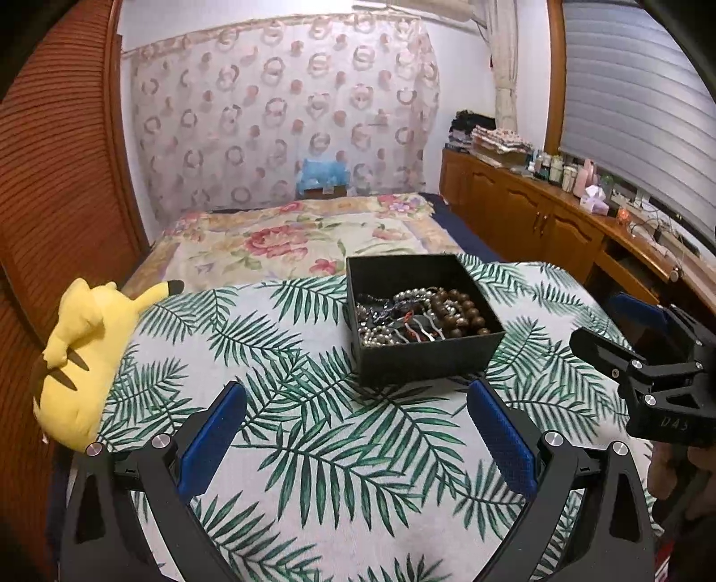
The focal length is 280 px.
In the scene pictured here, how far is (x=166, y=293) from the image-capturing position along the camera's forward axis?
58.0 centimetres

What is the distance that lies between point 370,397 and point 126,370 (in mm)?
279

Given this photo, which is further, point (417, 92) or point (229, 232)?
point (417, 92)

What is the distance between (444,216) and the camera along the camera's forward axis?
1.293 m

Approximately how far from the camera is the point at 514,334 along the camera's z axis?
286 mm

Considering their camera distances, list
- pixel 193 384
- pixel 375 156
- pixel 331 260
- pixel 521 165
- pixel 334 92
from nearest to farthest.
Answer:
pixel 193 384
pixel 331 260
pixel 521 165
pixel 334 92
pixel 375 156

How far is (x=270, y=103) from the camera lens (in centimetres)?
147.7

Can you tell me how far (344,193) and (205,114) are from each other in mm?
1216

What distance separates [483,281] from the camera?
0.363m

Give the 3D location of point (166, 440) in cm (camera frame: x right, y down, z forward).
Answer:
(-5.9, 4.1, 6.2)

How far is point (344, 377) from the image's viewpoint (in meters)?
0.247

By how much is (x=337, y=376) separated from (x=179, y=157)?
7.030ft

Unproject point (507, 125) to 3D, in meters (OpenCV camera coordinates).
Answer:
(1.115, -1.341, 1.516)

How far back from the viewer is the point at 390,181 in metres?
2.014

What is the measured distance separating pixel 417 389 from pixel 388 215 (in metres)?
1.159

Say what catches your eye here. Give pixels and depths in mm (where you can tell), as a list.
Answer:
- wooden cabinet (537, 224): 1221 mm
- yellow plush toy (85, 354)
- floral cover (291, 242): 1056 mm
- palm-leaf cloth (313, 448): 194 mm
- black open box (430, 358): 219 mm

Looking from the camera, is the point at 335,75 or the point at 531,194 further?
the point at 335,75

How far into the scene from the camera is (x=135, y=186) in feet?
4.895
